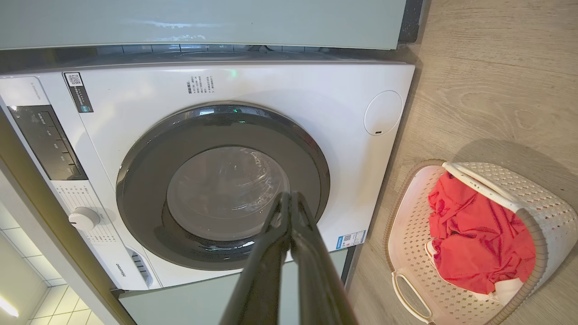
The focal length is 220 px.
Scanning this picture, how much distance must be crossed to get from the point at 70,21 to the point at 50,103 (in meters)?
0.149

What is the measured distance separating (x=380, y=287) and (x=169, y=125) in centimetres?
85.5

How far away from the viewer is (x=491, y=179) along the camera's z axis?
0.322 metres

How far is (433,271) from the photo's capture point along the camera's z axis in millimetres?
472

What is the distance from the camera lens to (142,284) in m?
0.642

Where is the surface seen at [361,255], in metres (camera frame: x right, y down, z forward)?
(0.301, 0.387, 0.906)

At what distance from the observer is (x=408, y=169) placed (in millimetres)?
614

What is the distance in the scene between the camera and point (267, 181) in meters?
0.589

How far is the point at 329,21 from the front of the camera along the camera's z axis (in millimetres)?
443

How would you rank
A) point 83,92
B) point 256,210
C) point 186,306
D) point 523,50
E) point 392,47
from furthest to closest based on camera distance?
point 186,306, point 256,210, point 392,47, point 83,92, point 523,50

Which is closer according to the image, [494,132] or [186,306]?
[494,132]

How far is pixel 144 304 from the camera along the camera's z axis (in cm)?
68.9

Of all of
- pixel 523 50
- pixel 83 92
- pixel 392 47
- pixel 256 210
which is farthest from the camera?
pixel 256 210

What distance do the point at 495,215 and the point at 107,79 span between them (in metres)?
0.711

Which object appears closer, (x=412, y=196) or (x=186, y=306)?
(x=412, y=196)

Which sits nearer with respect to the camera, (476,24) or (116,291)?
(476,24)

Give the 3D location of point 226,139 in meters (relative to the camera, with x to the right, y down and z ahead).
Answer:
(-0.125, -0.043, 0.461)

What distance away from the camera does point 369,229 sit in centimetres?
82.2

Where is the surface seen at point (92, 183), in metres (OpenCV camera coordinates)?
(-0.417, 0.050, 0.468)

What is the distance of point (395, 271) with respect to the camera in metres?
0.489

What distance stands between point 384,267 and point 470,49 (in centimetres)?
67.4

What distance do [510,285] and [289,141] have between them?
0.450m

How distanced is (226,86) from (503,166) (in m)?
0.534
